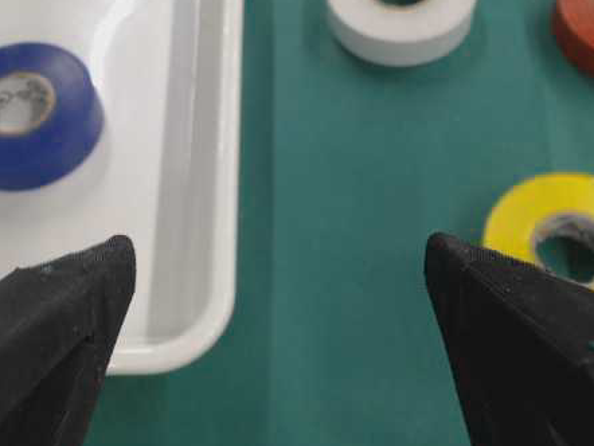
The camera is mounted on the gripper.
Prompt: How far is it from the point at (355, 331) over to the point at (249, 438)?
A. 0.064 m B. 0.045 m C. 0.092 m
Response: A.

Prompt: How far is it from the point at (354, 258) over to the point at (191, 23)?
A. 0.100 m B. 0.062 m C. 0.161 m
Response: C.

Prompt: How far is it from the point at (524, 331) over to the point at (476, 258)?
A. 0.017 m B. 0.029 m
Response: B.

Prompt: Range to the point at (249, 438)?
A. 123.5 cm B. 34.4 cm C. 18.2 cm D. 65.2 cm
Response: B.

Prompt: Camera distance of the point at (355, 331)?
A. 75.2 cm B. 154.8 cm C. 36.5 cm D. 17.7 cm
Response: C.

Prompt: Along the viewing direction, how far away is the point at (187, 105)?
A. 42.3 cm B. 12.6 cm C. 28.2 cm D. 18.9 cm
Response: A.

